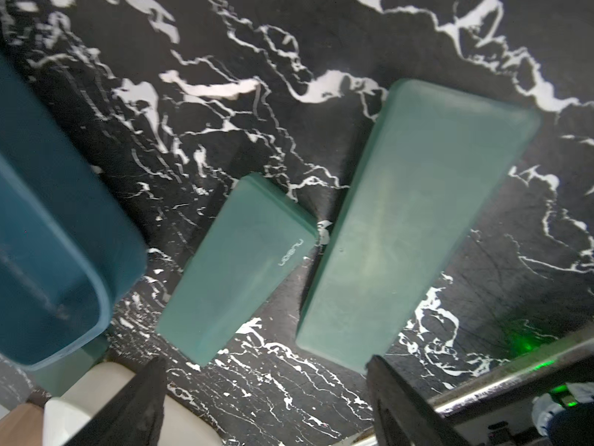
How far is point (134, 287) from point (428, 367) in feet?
1.01

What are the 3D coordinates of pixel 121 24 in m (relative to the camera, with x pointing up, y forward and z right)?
(0.131, 0.164, -0.124)

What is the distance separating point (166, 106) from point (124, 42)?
48 millimetres

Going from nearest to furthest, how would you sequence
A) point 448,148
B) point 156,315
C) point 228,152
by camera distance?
point 448,148
point 228,152
point 156,315

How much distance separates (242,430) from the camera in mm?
338

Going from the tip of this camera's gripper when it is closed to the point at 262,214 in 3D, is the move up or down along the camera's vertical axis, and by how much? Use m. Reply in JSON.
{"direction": "up", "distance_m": 0.057}

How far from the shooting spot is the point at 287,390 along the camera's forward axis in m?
0.28

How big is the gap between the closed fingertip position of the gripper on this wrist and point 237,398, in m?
0.28

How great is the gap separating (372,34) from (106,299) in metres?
0.24

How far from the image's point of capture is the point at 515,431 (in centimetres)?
23.3

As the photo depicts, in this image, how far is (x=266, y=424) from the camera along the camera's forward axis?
1.047ft

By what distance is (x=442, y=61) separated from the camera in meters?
0.15

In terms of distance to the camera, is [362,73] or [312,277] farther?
[312,277]

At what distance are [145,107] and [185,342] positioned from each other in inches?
8.28

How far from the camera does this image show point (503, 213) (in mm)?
174

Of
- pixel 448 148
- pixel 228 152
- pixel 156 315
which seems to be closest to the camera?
pixel 448 148

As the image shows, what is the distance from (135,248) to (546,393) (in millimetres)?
344

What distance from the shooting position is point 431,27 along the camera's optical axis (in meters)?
0.14

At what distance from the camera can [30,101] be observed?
0.18 meters

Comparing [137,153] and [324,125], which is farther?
[137,153]

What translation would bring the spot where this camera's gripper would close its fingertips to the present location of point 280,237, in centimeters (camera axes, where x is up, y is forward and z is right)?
(4.2, 8.5, -0.2)

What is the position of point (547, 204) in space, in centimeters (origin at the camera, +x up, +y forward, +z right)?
(1.0, 16.8, 14.7)

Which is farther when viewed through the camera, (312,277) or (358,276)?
(312,277)

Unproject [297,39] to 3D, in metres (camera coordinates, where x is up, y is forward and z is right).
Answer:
(0.103, 0.153, -0.001)

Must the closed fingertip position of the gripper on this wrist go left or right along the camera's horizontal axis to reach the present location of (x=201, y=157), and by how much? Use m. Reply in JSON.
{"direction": "left", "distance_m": 0.066}

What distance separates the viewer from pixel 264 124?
17.5cm

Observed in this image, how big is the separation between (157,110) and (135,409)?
18.7 centimetres
